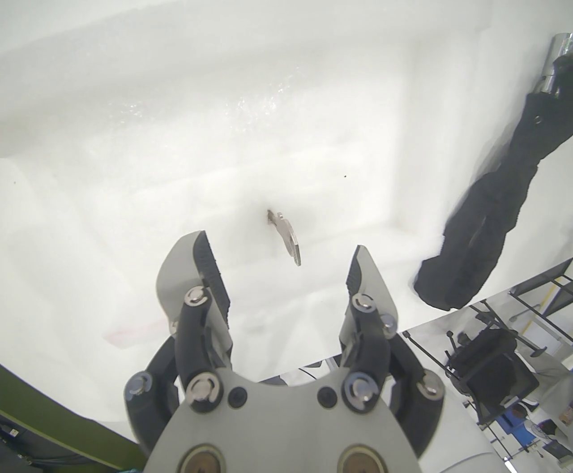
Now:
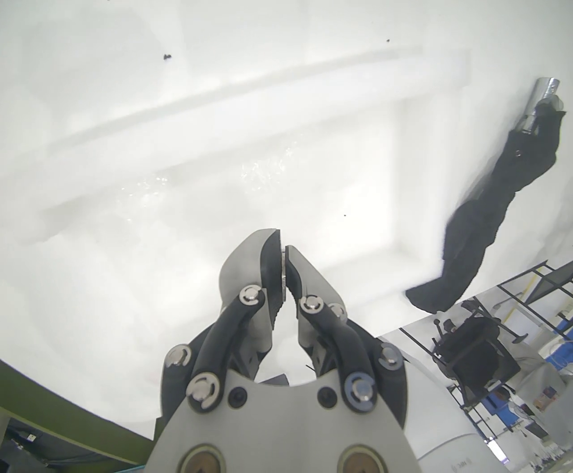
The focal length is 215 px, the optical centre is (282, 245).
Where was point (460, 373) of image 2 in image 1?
[474, 389]
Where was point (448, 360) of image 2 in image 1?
[462, 374]
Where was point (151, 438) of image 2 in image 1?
[138, 442]
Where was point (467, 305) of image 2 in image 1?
[482, 317]
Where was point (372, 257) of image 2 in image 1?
[373, 240]
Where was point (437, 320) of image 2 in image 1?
[450, 332]
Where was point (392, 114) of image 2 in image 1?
[390, 59]
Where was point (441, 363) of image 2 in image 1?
[455, 378]
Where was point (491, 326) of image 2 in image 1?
[508, 338]
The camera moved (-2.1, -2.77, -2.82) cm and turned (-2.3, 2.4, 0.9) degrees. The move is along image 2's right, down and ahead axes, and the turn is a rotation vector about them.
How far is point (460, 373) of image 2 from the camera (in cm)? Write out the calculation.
In image 1: (474, 389)
Lens distortion: too large to triangulate
Estimated depth ≈ 149.3 cm
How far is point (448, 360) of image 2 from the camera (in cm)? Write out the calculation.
In image 1: (462, 374)
Lens distortion: too large to triangulate
Estimated depth ≈ 158.1 cm
